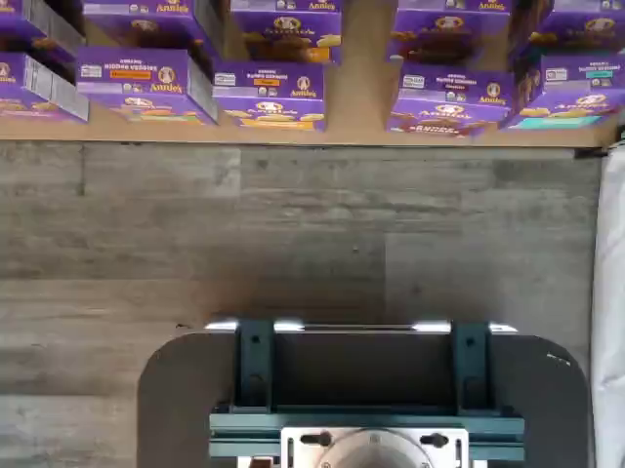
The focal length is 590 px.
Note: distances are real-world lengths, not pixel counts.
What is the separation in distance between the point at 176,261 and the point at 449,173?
48.5 cm

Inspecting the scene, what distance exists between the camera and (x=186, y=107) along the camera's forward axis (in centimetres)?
79.7

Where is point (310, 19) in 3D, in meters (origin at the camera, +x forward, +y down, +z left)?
(0.745, -0.283, 0.014)

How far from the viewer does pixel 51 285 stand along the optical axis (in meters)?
1.009

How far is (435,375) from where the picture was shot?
657 mm

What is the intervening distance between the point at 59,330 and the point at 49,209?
0.207m

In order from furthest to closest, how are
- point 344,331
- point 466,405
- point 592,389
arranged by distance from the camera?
point 592,389 → point 344,331 → point 466,405

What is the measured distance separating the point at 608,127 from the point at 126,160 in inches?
30.77

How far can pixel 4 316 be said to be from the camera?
1.013 metres

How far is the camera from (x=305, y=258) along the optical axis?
3.266ft

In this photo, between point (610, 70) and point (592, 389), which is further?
point (592, 389)

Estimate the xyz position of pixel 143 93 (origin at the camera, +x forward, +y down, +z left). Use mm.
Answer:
(730, -187, 219)

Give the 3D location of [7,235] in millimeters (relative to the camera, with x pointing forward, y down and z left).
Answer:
(1011, -16, 534)

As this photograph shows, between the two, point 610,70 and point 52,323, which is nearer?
point 610,70

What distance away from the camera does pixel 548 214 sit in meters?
0.977

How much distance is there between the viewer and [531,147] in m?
0.968

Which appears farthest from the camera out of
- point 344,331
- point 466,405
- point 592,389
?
point 592,389

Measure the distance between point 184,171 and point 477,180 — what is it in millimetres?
493

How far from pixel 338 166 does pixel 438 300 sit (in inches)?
11.12

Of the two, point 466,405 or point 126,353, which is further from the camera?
point 126,353

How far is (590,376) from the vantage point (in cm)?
97.7

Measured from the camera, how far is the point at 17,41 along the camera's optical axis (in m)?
0.818

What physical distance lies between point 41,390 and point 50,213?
0.994 feet
